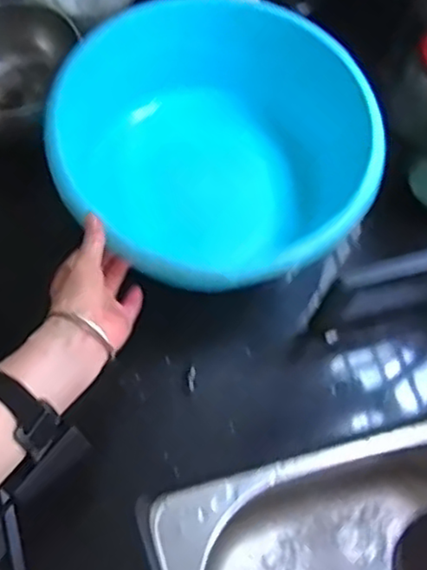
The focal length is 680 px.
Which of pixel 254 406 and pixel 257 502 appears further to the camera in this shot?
pixel 257 502

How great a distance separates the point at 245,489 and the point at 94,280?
10.51 inches

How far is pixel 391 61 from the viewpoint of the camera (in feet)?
2.584

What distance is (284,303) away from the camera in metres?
0.731

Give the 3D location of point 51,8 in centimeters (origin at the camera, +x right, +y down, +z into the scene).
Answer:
(-18.2, -30.8, 75.3)

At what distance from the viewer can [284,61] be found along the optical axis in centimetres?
72.9

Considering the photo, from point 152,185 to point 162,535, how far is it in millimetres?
376

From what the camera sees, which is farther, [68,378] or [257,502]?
[257,502]

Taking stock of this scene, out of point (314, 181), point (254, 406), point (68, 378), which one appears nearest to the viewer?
point (68, 378)

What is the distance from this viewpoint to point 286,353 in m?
0.706

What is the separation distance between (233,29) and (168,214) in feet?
0.673

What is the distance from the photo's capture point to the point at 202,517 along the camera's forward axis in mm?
642

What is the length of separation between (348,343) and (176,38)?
0.368 m

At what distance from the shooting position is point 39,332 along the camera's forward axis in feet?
1.666

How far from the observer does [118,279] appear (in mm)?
629

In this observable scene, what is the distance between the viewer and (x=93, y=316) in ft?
1.703

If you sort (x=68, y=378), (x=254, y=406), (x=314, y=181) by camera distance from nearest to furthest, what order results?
(x=68, y=378) → (x=254, y=406) → (x=314, y=181)

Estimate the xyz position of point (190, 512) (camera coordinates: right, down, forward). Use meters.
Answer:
(-0.022, 0.216, 0.642)

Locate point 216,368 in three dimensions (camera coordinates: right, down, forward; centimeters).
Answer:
(0.2, 8.5, 69.2)

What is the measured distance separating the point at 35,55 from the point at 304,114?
1.055ft

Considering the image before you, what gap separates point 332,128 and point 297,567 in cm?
49.6

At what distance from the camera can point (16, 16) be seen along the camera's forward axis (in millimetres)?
756
